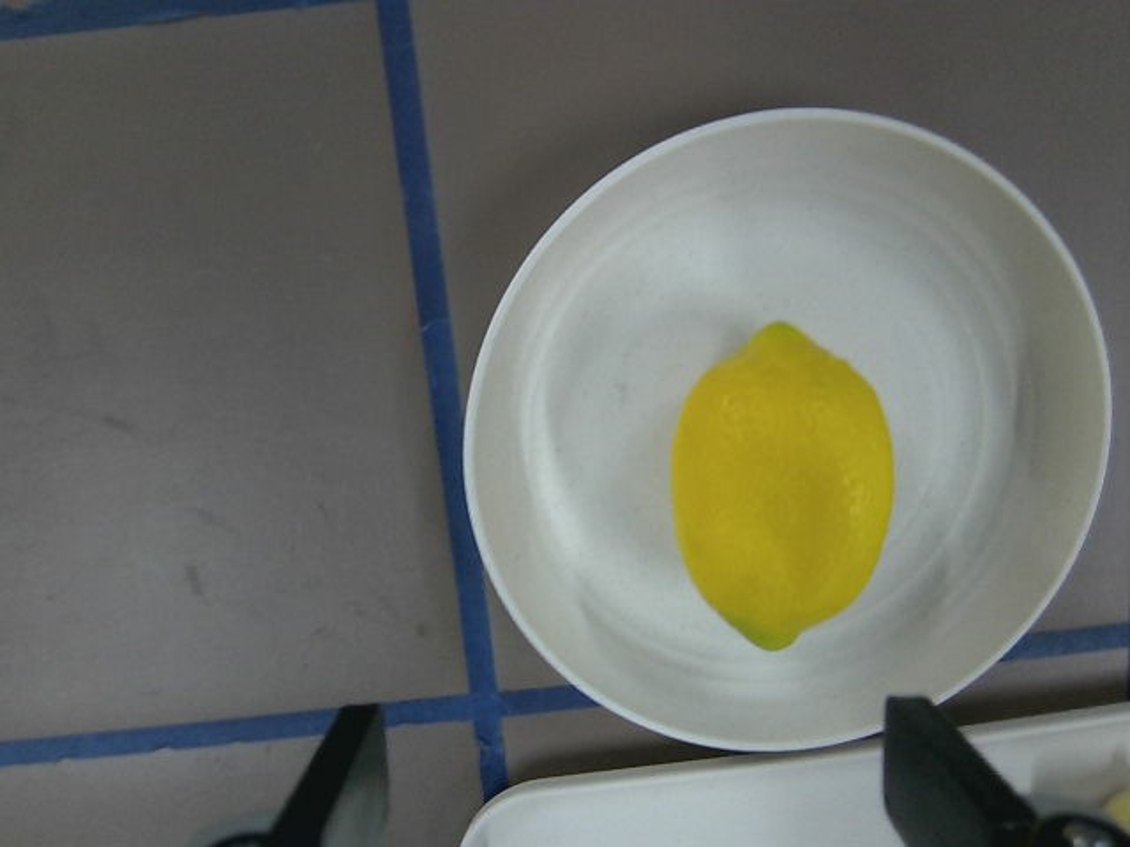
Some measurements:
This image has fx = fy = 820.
[request] The lemon at (783, 457) less wide than 3 centimetres? Write 1 for yes and 0 for no.
[reply] 0
